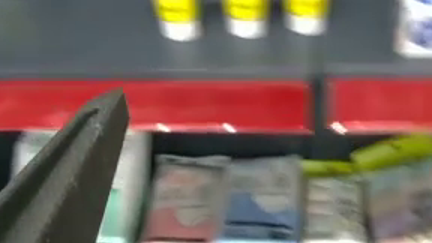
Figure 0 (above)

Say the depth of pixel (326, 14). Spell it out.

forty-three centimetres

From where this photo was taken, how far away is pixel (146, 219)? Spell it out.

seventy-six centimetres

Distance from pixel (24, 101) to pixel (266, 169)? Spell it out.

forty-six centimetres

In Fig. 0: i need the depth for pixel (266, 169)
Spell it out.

seventy-nine centimetres

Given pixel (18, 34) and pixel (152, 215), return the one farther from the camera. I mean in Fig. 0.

pixel (152, 215)

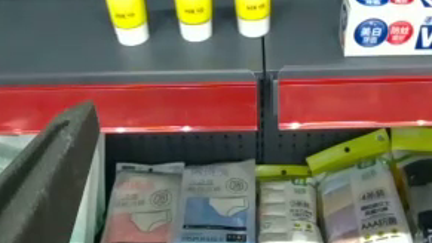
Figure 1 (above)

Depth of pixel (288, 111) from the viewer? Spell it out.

thirty-eight centimetres

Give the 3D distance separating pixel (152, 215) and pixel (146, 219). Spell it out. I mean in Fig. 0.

one centimetre

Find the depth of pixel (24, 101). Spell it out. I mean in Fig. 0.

forty-one centimetres

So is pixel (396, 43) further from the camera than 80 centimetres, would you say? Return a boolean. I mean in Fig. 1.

false

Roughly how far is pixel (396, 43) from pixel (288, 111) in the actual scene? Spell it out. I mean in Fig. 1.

ten centimetres

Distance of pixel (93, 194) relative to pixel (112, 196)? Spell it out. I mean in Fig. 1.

four centimetres

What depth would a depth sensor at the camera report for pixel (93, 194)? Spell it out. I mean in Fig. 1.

seventy-five centimetres

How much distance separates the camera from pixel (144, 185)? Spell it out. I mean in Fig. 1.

eighty centimetres

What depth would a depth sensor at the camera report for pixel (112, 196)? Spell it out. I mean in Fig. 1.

seventy-nine centimetres

